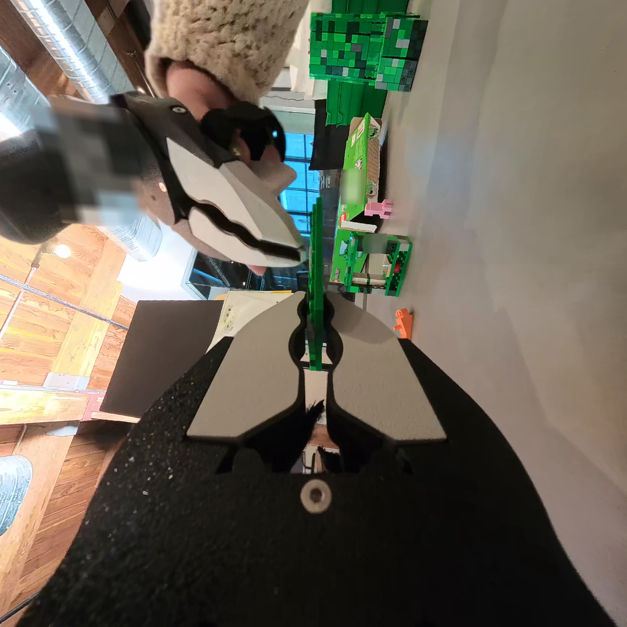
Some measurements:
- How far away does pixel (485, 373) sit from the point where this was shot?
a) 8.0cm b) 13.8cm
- b
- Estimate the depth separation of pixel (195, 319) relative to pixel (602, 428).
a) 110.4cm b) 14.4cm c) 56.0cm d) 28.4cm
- c
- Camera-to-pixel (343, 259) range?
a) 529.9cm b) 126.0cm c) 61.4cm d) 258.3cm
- c
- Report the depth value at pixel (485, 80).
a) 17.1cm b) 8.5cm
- a
